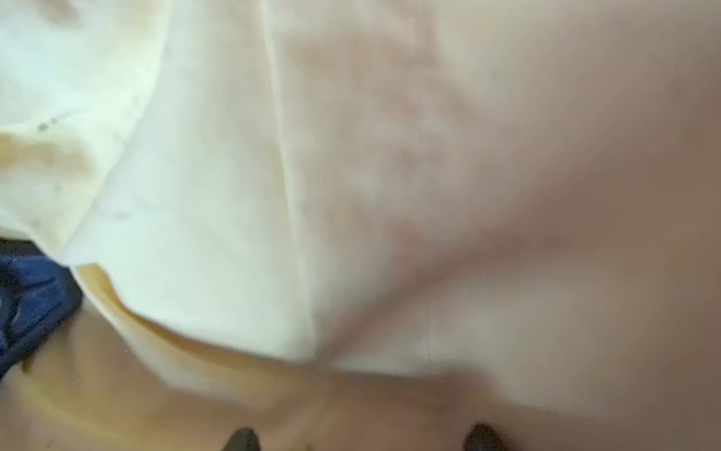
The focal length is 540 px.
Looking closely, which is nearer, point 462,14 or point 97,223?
point 462,14

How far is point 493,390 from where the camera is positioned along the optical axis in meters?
0.097

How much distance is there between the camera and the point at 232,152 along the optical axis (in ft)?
0.311

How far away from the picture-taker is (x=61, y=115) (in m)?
0.106

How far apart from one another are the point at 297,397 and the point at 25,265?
6.6cm

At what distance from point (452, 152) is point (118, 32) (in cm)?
6.2

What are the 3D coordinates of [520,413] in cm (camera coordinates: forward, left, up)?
(9.6, -2.7, -2.9)

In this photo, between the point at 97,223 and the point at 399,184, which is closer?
the point at 399,184

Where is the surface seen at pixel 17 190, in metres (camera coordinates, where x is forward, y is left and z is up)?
(0.115, 0.073, 0.007)

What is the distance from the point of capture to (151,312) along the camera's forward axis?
117 millimetres

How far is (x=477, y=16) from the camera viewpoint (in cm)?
7.6

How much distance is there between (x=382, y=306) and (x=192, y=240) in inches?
1.50

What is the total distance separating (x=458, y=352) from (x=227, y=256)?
45 mm

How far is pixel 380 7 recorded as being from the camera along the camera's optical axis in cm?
7.9

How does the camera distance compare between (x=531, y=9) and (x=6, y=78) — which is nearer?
(x=531, y=9)

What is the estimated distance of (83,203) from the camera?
0.114 meters

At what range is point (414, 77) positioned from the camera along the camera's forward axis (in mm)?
82

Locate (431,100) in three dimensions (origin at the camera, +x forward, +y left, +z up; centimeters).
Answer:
(8.3, -1.1, 1.9)

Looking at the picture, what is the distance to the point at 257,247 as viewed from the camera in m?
0.101

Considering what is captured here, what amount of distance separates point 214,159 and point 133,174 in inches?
0.74
